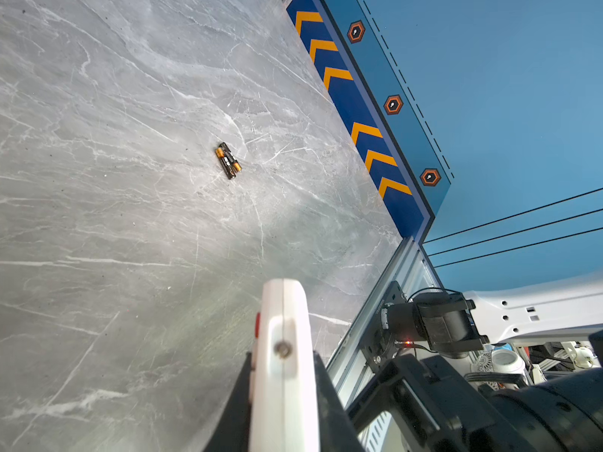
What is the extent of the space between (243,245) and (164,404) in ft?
0.567

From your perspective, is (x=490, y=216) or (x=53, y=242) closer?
(x=53, y=242)

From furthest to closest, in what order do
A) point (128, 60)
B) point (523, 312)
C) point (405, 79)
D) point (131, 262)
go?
point (405, 79), point (523, 312), point (128, 60), point (131, 262)

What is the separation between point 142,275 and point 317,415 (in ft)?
0.770

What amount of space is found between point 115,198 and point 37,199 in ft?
0.185

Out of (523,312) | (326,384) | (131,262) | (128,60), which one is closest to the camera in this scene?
(326,384)

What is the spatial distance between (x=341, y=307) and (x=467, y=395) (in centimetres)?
28.7

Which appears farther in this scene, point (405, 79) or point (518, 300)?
point (405, 79)

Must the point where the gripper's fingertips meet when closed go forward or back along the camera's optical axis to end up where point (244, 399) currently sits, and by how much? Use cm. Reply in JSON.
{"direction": "back", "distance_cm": 2.4}

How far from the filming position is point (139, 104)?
286mm

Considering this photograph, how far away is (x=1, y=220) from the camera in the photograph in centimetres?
17.8

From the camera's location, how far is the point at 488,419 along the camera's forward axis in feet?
0.444

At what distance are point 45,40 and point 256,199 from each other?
0.273 m

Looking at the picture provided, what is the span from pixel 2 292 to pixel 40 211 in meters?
0.063

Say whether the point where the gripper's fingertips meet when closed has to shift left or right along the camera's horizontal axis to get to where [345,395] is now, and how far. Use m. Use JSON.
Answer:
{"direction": "right", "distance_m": 0.069}

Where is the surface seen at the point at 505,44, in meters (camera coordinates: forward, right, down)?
(0.521, 0.397, -0.332)

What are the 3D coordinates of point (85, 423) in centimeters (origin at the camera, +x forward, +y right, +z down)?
(18.1, -16.2, 13.8)

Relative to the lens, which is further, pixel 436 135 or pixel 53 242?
pixel 436 135

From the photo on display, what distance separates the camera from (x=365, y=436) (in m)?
0.372

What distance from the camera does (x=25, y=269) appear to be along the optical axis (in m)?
0.180

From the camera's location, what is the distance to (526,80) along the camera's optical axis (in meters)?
0.523

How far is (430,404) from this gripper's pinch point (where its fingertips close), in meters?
0.100

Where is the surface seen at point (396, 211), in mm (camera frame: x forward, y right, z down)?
(747, 268, -40)

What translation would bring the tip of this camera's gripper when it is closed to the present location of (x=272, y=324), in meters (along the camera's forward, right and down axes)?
(-0.017, -0.001, -0.021)

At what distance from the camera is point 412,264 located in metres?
0.681

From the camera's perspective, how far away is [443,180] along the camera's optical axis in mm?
662

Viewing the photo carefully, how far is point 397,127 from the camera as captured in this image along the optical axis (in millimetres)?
674
